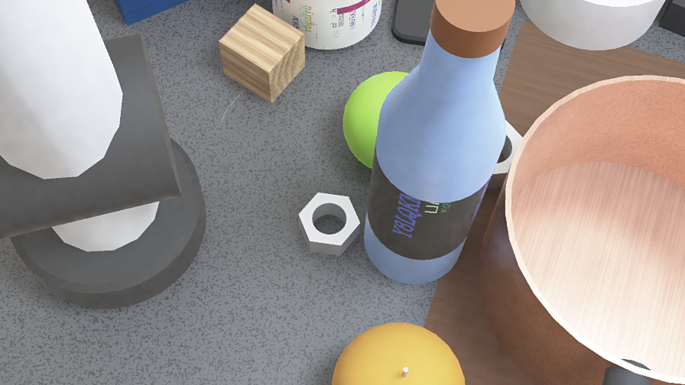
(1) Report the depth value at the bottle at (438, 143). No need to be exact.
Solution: Approx. 38 cm
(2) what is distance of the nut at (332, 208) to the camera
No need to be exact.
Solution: Approx. 53 cm
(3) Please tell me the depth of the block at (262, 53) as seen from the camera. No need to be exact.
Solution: Approx. 55 cm
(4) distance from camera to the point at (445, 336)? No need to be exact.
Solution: Approx. 51 cm
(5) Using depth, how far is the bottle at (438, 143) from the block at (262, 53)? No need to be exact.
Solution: Approx. 20 cm
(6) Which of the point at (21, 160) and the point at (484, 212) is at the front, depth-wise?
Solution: The point at (21, 160)
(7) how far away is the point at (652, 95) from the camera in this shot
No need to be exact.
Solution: Approx. 49 cm
